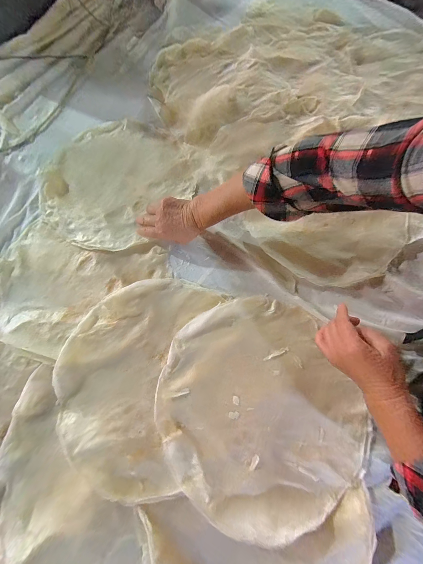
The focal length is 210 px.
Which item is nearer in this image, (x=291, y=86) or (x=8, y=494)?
(x=8, y=494)

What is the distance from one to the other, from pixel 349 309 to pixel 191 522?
0.438 metres

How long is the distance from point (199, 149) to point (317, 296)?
1.356 feet

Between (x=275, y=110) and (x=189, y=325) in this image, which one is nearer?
(x=189, y=325)

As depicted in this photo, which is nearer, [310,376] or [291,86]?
[310,376]

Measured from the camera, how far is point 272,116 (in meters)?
0.517

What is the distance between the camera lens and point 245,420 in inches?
13.98

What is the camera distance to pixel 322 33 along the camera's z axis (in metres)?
0.618

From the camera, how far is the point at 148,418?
355 mm

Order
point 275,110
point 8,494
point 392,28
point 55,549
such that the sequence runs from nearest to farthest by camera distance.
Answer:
point 55,549
point 8,494
point 275,110
point 392,28

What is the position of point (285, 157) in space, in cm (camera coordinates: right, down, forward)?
(9.4, -15.8, 27.1)

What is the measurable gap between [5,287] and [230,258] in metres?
0.446

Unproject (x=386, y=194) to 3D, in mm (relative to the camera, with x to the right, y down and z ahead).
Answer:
(176, -88, 215)

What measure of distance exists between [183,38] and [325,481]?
41.50 inches

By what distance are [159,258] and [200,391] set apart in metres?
0.266

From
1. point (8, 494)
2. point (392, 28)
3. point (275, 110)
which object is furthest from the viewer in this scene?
point (392, 28)

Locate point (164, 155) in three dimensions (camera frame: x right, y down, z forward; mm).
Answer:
(-113, -301, 508)

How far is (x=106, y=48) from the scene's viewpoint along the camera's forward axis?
1.897 ft

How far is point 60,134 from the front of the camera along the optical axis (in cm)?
52.0

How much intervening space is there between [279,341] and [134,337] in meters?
0.271

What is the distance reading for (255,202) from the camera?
1.030 ft

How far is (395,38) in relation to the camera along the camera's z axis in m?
0.603

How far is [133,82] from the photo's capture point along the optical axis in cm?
55.4
